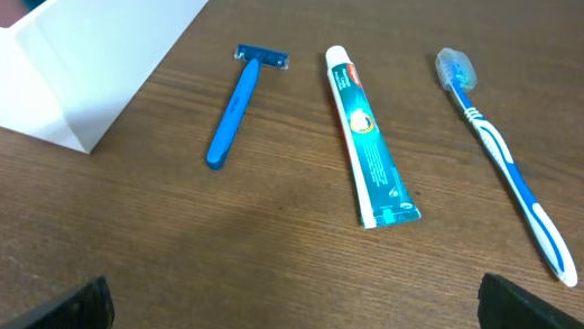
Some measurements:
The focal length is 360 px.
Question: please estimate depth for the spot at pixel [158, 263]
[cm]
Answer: Around 20 centimetres.

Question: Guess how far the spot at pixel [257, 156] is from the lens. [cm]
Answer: 24 centimetres or so.

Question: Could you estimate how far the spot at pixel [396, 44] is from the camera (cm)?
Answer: Close to 32 centimetres.

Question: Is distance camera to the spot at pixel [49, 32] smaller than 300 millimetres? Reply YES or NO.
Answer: YES

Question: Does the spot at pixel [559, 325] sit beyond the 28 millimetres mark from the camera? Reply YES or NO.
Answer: YES

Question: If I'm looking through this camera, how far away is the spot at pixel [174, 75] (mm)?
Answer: Somewhere near 281 millimetres.

